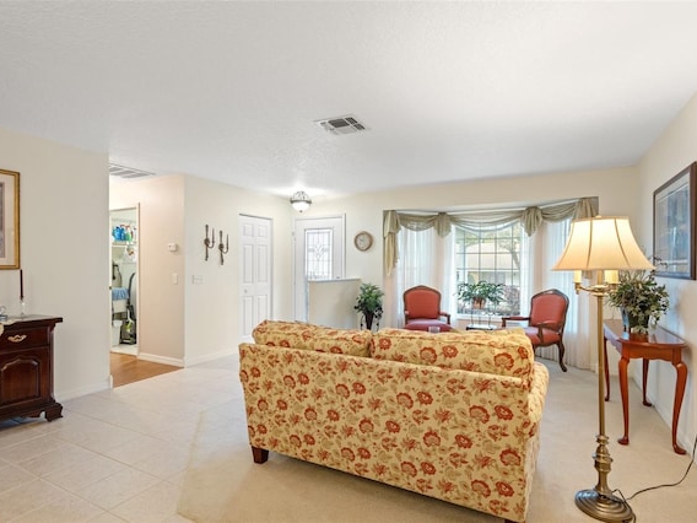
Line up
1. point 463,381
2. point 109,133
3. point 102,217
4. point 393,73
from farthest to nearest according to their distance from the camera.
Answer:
point 102,217 > point 109,133 > point 393,73 > point 463,381

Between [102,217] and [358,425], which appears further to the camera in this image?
[102,217]

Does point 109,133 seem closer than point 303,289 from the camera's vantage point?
Yes

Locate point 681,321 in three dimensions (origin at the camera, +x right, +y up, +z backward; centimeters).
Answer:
(241, -43, -293)

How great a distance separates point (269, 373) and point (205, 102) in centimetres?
188

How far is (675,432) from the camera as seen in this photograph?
2.73 metres

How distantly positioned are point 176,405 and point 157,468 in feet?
3.93

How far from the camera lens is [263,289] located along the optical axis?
6.43 meters

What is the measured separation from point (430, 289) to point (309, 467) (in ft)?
12.3

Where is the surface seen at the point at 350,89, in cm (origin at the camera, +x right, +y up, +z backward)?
(1, 110, -264)

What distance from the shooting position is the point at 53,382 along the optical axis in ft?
11.7

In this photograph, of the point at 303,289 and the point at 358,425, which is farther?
the point at 303,289

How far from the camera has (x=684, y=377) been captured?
2.64 meters

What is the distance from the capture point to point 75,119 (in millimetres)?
3233

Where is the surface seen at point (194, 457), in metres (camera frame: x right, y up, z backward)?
(-1.02, -1.30, -2.74)

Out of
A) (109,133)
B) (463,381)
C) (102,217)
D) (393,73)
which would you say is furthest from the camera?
(102,217)

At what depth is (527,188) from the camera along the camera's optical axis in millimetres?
5163

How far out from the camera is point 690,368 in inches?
107

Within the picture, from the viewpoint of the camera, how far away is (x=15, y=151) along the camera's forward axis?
140 inches

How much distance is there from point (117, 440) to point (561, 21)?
12.4 ft

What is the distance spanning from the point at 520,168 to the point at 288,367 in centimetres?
369

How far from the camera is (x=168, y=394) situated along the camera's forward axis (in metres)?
4.06

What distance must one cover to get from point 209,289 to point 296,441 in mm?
3438
